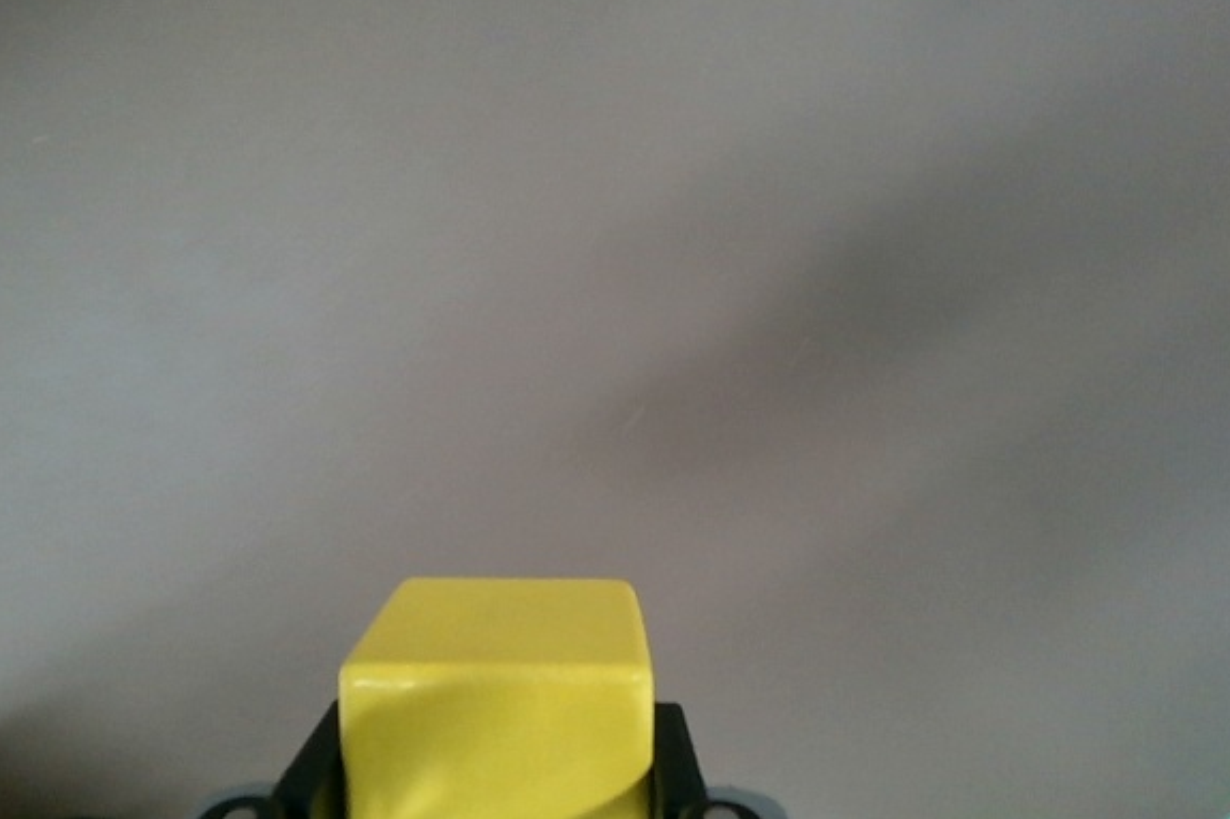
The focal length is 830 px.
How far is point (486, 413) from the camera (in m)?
0.455
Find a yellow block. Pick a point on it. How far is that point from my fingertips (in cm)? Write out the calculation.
Where the fingertips would meet: at (511, 749), depth: about 16.4 cm
Yellow block: at (497, 700), depth: about 12.9 cm
Forward = object depth - fingertip depth = 12.9 - 16.4 = -3.5 cm
Right of the fingertips: about 0.0 cm
Down from the fingertips: about -2.0 cm
Straight-line distance = sqrt(forward^2 + right^2 + down^2) = sqrt((-3.5)^2 + 0.0^2 + (-2.0)^2) = 4.0 cm
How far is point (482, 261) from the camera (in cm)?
43.5
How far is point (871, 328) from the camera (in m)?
0.456
